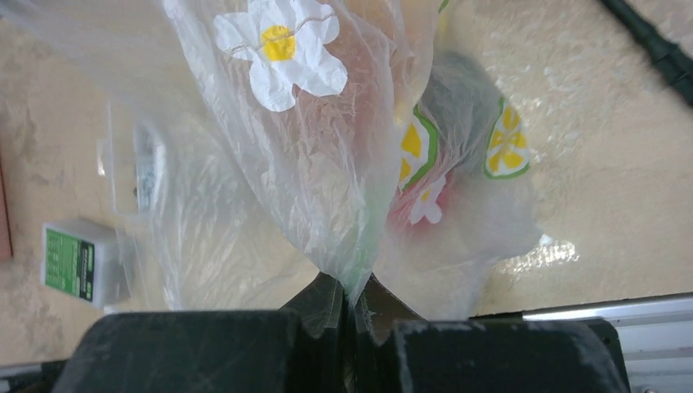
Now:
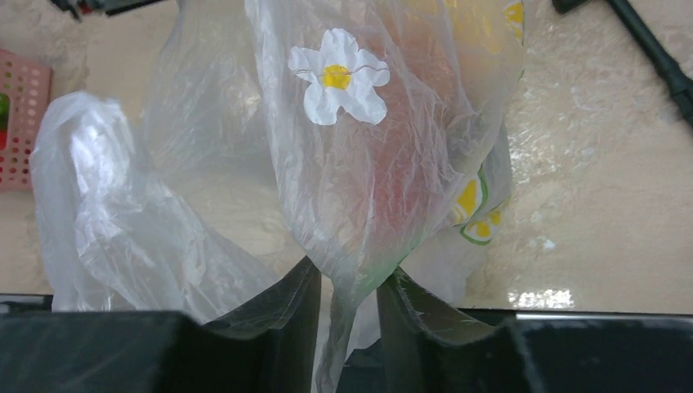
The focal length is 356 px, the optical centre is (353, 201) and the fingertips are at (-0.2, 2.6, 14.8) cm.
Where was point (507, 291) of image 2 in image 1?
[510, 293]
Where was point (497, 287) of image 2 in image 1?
[498, 291]
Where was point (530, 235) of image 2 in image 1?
[524, 233]
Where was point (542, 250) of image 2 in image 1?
[538, 246]
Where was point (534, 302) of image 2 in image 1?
[539, 300]
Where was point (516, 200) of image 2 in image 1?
[503, 198]
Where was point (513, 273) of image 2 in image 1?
[512, 275]
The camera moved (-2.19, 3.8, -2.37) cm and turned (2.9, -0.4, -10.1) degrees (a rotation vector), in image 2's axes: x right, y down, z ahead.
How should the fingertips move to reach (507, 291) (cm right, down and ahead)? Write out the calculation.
Same point in image 1: (510, 293)
Lens distortion: small
With the camera's turn undone = (510, 293) rotated by (-2.9, 0.4, 10.1) degrees = (495, 340)
Shift in y = 340 - 291 = 49 px
Pixels from centre = 340 - 201 = 139 px
Depth = (focal length · move down - pixels from centre · move ahead) / shift = (356 · 3.8 - 139 · (-2.37)) / 49 = (1352.8 - (-329.43)) / 49 = 1682.23 / 49 = 34.3 cm
Right of the camera ≈ 15.0 cm
Down from the camera ≈ 8.7 cm
From the fingertips = (right, down, depth) - fingertips = (15.0, 8.7, 34.3) - (-0.2, 2.6, 14.8) = (15.2, 6.1, 19.5) cm
Between the fingers? no
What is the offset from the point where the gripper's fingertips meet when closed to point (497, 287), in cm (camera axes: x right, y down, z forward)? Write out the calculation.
Same point in image 1: (498, 291)
Lens distortion: small
With the camera's turn undone = (498, 291) rotated by (-2.9, 0.4, 10.1) degrees = (483, 336)
Shift in y = 336 - 287 = 49 px
Pixels from centre = 336 - 201 = 135 px
Depth = (focal length · move down - pixels from centre · move ahead) / shift = (356 · 3.8 - 135 · (-2.37)) / 49 = (1352.8 - (-319.95)) / 49 = 1672.75 / 49 = 34.1 cm
Right of the camera = (x - centre x) · depth / focal length = (497 - 353) · 34.1 / 356 = 13.8 cm
Down from the camera = (y - centre y) · depth / focal length = (287 - 201) · 34.1 / 356 = 8.2 cm
From the fingertips = (right, down, depth) - fingertips = (13.8, 8.2, 34.1) - (-0.2, 2.6, 14.8) = (14.0, 5.6, 19.3) cm
Between the fingers? no
